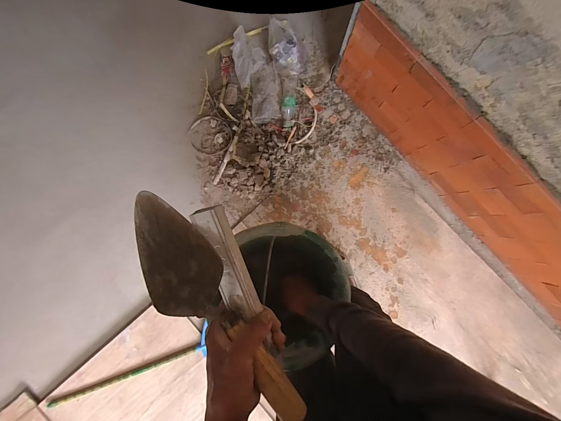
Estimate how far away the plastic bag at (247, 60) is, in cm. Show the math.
Edge pixels: (238, 26), (249, 87)
Actual size ≈ 26.4 cm
Size in pixels = √((249 - 238)² + (87 - 26)²) = 62 px
Focal length ≈ 260 px
Distance from the camera = focal length × actual size / size in pixels = 260 × 26.4 / 62 = 110.7 cm
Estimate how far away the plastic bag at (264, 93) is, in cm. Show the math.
Edge pixels: (266, 63), (268, 122)
Actual size ≈ 25.8 cm
Size in pixels = √((268 - 266)² + (122 - 63)²) = 59 px
Distance from the camera = focal length × actual size / size in pixels = 260 × 25.8 / 59 = 113.7 cm
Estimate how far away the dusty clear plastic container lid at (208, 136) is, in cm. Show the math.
Edge pixels: (187, 135), (233, 135)
Actual size ≈ 21.0 cm
Size in pixels = 233 - 187 = 46 px
Distance from the camera = focal length × actual size / size in pixels = 260 × 21.0 / 46 = 118.7 cm
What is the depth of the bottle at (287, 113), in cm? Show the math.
Edge pixels: (289, 95), (288, 127)
Actual size ≈ 14.2 cm
Size in pixels = √((289 - 288)² + (127 - 95)²) = 32 px
Distance from the camera = focal length × actual size / size in pixels = 260 × 14.2 / 32 = 115.4 cm
